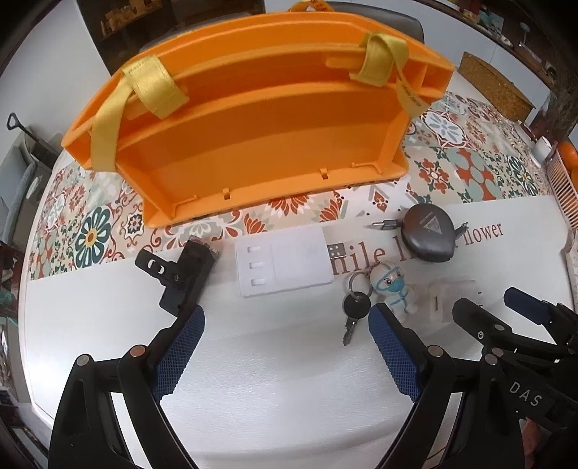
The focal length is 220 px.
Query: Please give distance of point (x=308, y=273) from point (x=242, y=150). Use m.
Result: roughly 0.109 metres
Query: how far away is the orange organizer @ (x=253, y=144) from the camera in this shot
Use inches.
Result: I'd estimate 6.2 inches.
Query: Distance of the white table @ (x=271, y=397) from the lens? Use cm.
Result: Approximately 15.0 centimetres.
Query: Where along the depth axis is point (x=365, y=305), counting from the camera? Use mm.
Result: It's 168 millimetres away.
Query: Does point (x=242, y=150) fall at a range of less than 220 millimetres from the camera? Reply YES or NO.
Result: YES.
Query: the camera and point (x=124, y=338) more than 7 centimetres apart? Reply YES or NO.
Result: YES.
